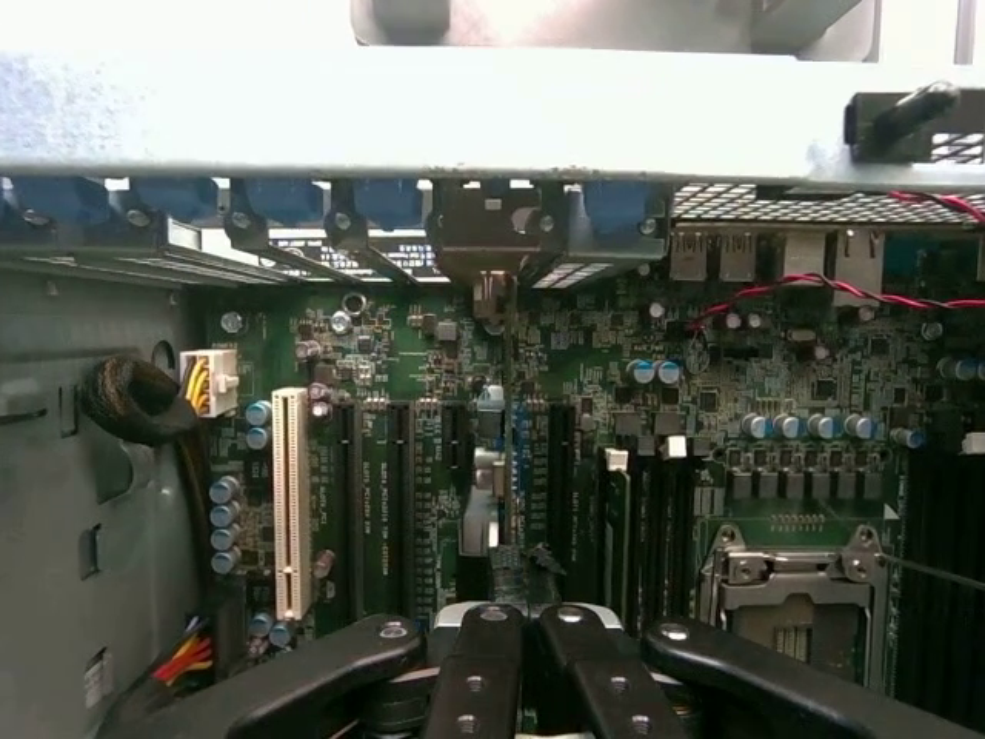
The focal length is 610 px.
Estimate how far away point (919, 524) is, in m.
0.239
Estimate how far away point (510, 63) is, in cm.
7.9
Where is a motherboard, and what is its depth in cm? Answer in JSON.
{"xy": [668, 442], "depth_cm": 21.9}
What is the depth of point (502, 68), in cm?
7.9
